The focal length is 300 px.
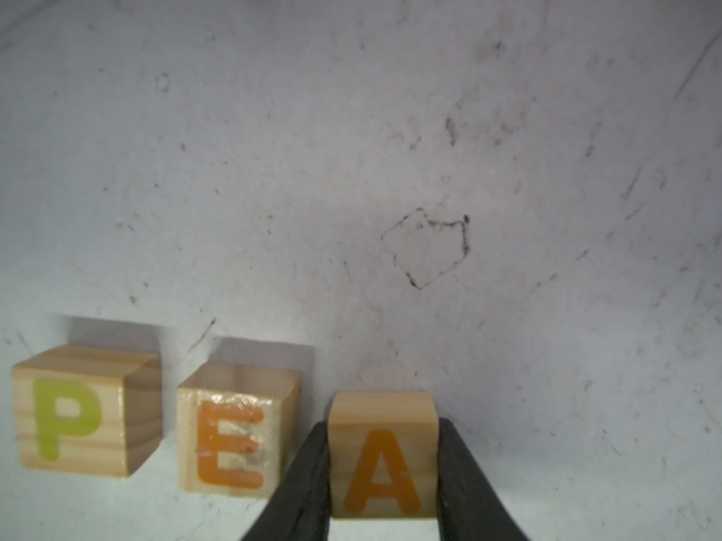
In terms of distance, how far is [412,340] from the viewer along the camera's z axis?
9.3cm

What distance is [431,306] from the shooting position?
9.1 cm

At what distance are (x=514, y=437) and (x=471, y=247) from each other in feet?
0.196

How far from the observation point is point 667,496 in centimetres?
9.6

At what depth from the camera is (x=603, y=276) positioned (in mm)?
85

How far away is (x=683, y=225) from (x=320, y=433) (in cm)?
11.8

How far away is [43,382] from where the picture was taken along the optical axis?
0.285ft

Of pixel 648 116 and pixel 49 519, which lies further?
pixel 49 519

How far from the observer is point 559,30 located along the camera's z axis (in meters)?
0.076

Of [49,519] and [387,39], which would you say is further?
[49,519]

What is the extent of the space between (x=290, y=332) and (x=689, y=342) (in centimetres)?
12.2

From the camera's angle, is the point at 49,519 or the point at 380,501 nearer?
the point at 380,501

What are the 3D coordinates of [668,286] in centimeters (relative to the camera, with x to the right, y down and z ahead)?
(9.2, 0.5, 8.5)

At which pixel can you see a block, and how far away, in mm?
(380, 459), 84 mm

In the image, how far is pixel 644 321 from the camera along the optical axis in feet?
0.285

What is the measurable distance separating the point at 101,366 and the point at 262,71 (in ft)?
0.290

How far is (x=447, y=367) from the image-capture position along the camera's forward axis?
0.093m

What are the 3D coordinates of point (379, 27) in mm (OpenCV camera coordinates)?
(5, -60, 79)
